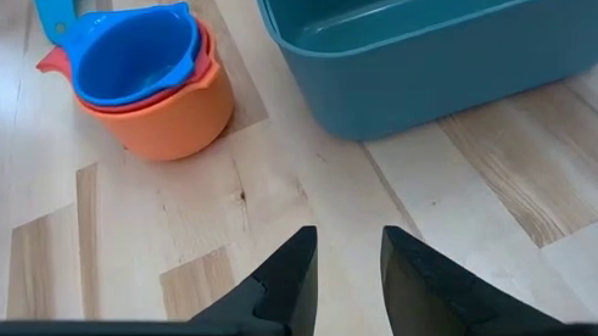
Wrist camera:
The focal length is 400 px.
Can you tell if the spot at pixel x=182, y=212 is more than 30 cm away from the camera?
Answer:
No.
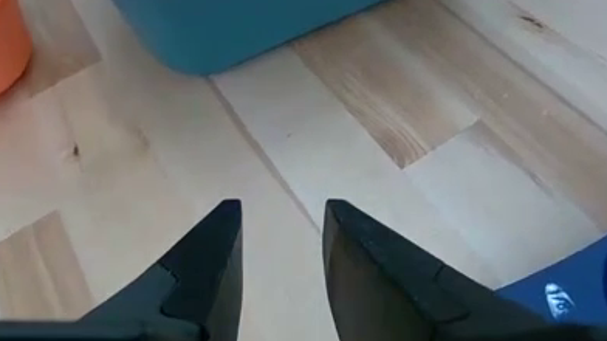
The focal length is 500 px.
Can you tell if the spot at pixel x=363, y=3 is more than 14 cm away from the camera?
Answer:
Yes.
